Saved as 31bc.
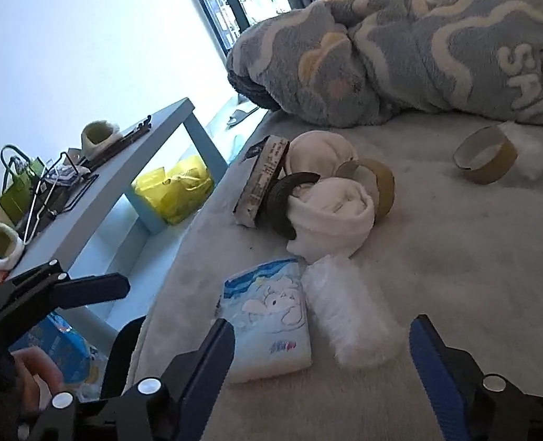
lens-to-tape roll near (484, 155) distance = 21.4 cm
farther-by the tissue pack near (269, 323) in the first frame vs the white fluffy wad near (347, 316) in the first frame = 2.2 cm
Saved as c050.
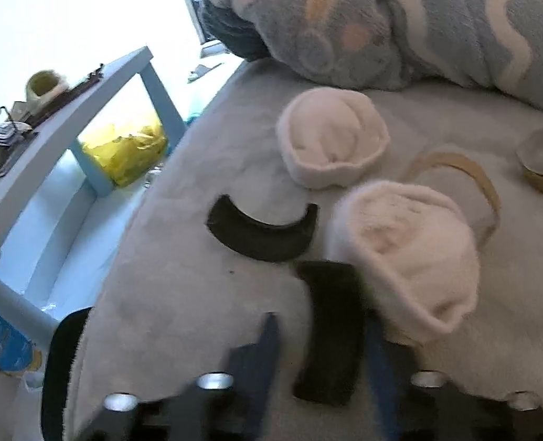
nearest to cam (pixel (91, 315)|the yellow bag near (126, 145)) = pixel (91, 315)
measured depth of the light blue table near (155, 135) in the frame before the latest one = 77.4 cm
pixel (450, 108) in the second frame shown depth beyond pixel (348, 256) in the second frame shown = 12.0 cm
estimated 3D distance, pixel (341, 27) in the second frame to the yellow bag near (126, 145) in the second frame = 108.1 cm
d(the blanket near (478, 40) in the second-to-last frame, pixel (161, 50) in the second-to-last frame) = 182.6 cm
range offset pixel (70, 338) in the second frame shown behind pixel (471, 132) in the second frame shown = 20.8 cm
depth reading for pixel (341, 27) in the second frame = 21.5 cm
